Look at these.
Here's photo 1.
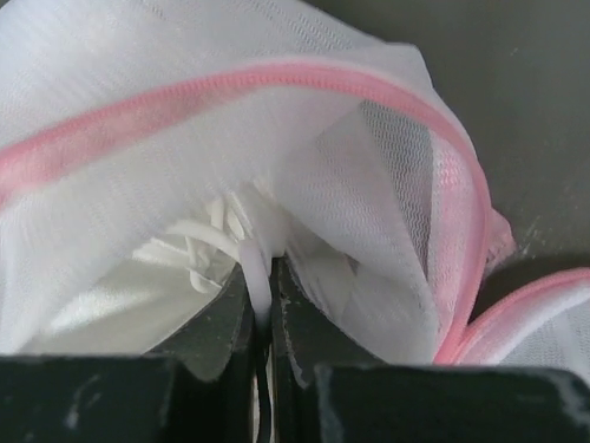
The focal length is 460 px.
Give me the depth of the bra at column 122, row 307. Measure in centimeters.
13.6 cm
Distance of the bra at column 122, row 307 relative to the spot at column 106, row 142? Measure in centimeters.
5.0 cm
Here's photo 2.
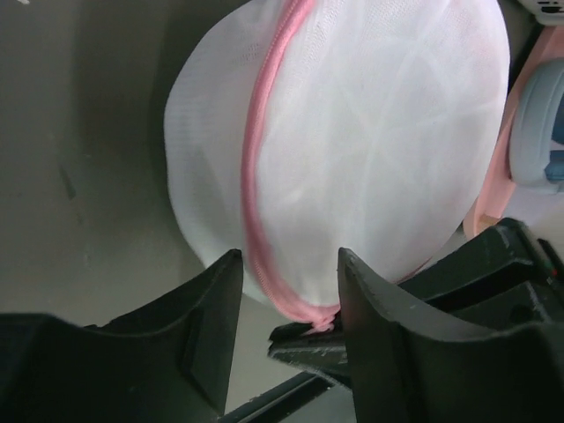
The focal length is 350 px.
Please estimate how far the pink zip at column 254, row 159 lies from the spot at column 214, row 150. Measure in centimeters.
1.9 cm
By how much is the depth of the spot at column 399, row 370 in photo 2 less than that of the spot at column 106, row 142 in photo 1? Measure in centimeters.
5.2 cm
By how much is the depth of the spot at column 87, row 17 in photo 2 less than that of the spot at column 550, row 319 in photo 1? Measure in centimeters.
2.1 cm
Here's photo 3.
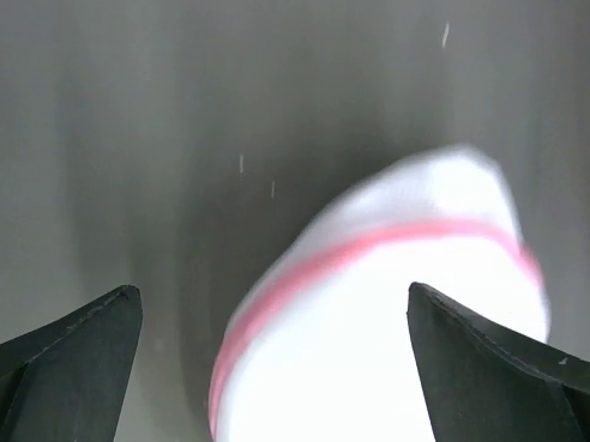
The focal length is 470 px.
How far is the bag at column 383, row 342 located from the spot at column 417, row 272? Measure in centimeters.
3.1 cm
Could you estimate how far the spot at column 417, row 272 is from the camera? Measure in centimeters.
17.9 cm
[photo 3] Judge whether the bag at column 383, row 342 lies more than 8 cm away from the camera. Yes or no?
yes
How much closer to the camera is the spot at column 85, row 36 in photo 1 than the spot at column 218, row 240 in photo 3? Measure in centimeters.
10.3 cm
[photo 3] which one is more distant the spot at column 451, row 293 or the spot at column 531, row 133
the spot at column 531, row 133
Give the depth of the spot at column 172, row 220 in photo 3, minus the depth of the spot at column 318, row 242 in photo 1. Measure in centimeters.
6.9 cm
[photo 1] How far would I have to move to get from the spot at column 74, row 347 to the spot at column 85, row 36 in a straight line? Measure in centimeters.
8.6 cm
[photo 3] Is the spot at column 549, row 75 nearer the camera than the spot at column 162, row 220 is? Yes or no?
no
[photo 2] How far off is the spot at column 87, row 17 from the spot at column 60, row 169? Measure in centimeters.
5.7 cm
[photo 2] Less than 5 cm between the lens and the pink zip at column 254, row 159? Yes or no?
no
